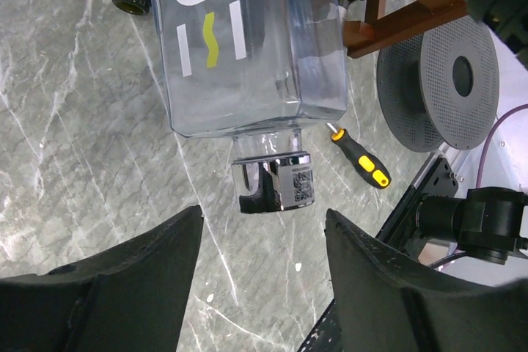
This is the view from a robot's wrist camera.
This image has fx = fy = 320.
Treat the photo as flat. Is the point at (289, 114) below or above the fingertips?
Above.
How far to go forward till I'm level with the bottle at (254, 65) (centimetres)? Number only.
1.5
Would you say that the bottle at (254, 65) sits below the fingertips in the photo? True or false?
False.
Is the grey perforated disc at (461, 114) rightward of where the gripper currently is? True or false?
True.
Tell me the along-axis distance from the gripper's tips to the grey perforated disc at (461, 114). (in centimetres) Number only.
25.5
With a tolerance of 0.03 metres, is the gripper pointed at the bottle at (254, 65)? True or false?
False.
